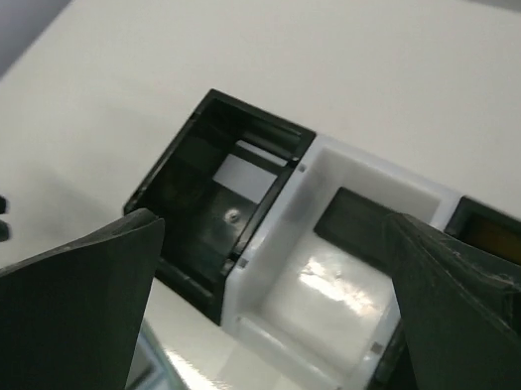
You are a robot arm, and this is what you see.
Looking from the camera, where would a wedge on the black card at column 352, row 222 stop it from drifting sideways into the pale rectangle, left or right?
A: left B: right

A

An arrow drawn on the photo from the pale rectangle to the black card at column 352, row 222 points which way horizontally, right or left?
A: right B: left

A

